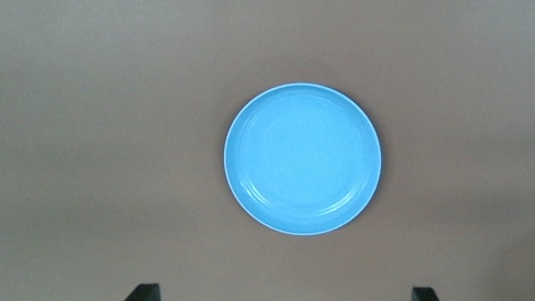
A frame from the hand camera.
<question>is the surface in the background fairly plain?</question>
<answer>yes, it's plain</answer>
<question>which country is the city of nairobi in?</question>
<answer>kenya</answer>
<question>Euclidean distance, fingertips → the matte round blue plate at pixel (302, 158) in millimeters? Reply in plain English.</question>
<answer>Looks like 394 millimetres.</answer>
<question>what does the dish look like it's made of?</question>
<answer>probably plastic</answer>
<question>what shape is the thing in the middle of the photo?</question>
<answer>it's round, like a circle.</answer>
